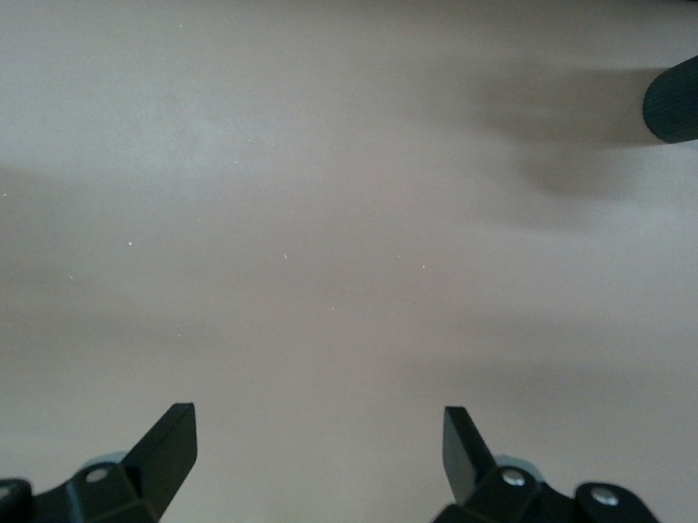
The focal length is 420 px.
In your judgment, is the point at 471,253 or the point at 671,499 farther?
the point at 671,499

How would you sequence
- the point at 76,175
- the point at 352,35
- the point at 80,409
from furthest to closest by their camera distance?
the point at 80,409
the point at 76,175
the point at 352,35

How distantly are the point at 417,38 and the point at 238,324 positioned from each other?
455mm

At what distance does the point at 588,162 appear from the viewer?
1.814ft

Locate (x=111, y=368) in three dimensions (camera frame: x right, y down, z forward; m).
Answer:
(-0.356, 0.157, 0.622)

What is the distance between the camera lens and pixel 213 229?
23.06 inches

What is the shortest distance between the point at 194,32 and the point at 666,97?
0.586 meters

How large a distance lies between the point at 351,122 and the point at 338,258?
0.183 m

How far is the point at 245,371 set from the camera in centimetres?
61.3

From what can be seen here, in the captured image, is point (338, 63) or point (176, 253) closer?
point (338, 63)

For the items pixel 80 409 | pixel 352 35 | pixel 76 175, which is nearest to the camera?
pixel 352 35

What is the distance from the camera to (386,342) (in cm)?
59.9

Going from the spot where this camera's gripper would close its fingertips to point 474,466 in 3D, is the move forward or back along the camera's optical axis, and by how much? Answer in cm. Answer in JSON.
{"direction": "back", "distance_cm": 5.0}

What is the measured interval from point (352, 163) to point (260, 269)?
0.194 meters

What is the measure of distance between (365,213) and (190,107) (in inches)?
10.84

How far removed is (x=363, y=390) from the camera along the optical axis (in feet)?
2.002

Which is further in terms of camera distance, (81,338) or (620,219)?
(81,338)

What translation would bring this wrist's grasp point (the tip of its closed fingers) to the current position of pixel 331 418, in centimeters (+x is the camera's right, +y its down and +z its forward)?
(-2.0, 16.9, 45.5)

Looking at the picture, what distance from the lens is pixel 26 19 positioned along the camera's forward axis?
55.6cm

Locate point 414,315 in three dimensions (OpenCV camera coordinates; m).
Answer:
(0.088, 0.073, 0.592)

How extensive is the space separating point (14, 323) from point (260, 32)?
1.798ft

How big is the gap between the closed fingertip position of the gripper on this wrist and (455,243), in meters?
0.447

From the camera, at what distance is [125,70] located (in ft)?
1.835

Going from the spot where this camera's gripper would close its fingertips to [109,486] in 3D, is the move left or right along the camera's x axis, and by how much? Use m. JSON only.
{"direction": "left", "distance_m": 0.048}

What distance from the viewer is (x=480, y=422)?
61.0 centimetres

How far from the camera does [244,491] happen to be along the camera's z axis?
0.642 meters

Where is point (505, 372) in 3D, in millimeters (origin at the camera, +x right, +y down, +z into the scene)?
(218, 155, 598)
